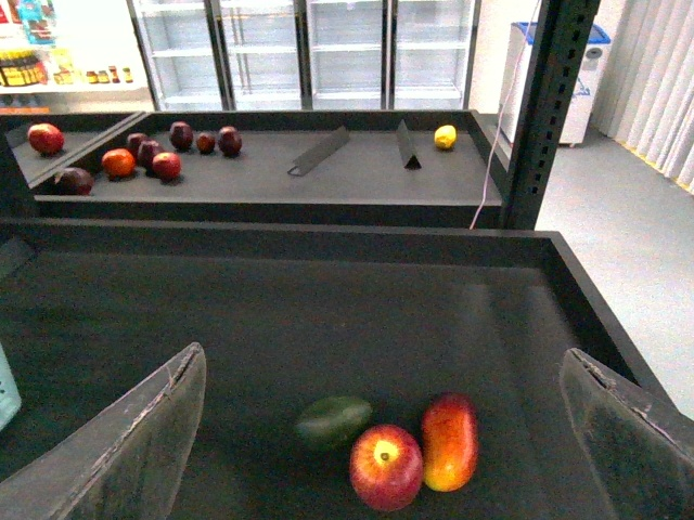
gap fingertips the round glossy apple (metres): 0.387
